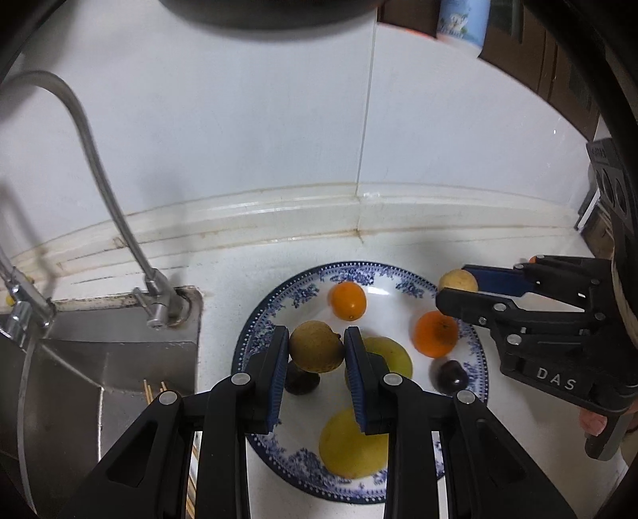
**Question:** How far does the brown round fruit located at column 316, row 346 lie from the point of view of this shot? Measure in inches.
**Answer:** The depth is 4.5 in.

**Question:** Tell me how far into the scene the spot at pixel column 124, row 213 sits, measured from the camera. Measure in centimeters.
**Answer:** Maybe 22.3 cm.

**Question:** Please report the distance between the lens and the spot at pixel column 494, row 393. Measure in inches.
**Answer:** 6.5 in or so.

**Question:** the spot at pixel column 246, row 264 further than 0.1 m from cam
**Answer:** yep

